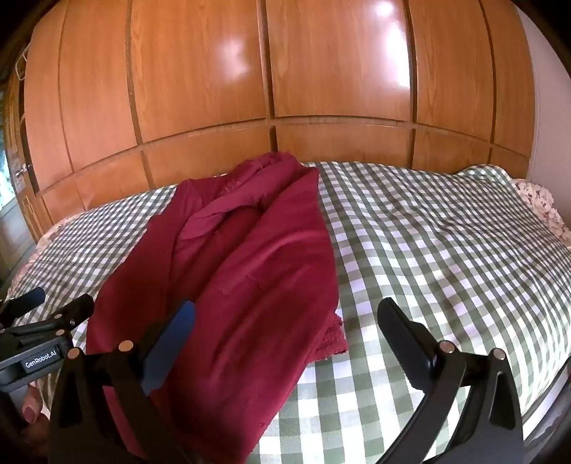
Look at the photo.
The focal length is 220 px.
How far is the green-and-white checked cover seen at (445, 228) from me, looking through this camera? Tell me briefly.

Looks like 29.7 cm.

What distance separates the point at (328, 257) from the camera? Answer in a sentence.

It's 23.1 cm away.

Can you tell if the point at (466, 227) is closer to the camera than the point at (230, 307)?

no

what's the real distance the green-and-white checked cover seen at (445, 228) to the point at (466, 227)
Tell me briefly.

Approximately 5.8 cm.

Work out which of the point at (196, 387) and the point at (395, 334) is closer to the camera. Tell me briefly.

Looks like the point at (395, 334).

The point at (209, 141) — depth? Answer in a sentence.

The depth is 52.1 cm.

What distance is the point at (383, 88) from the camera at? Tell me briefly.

Depth: 44.0 cm.

